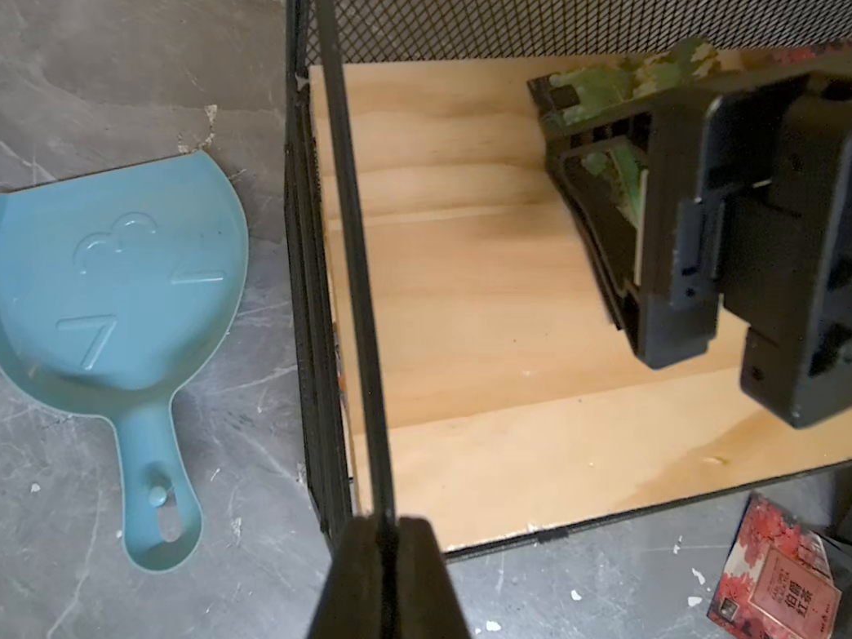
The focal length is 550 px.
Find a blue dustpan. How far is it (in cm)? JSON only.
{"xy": [109, 259], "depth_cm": 31.6}
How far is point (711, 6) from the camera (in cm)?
20.1
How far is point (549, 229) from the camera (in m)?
0.183
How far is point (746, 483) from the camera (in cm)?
17.6
